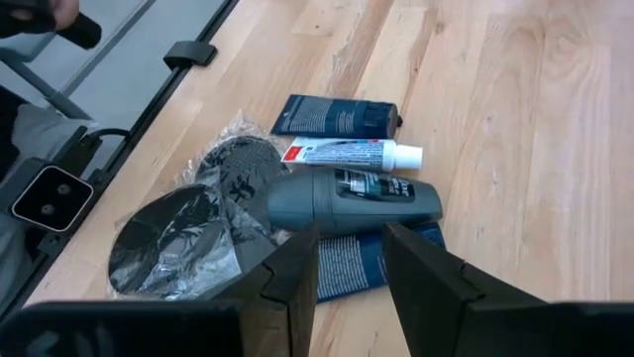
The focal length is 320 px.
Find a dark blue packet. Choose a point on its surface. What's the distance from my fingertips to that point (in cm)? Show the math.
Where the fingertips would meet: pixel (350, 235), depth ~ 10.9 cm
Dark blue packet: pixel (315, 117), depth ~ 25.8 cm
Forward = object depth - fingertip depth = 25.8 - 10.9 = 14.9 cm
Right of the fingertips ~ -1.4 cm
Down from the fingertips ~ -6.9 cm
Straight-line distance = sqrt(forward**2 + right**2 + down**2) = sqrt(14.9**2 + (-1.4)**2 + (-6.9)**2) = 16.5 cm
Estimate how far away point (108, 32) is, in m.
1.72
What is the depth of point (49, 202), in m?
0.24
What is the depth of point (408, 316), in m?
0.08
